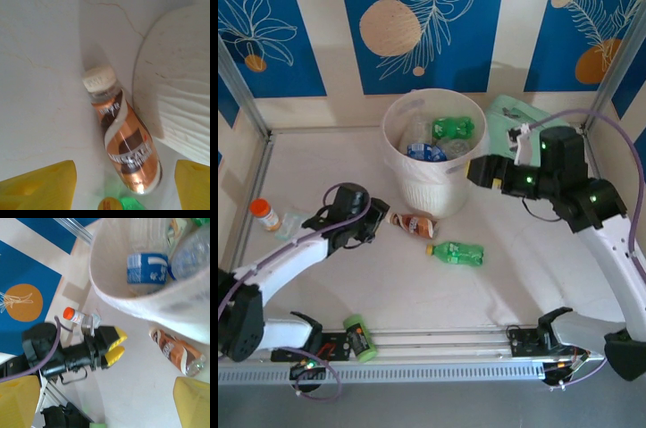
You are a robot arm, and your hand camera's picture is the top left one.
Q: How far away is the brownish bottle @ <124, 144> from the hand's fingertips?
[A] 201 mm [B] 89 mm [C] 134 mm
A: [B]
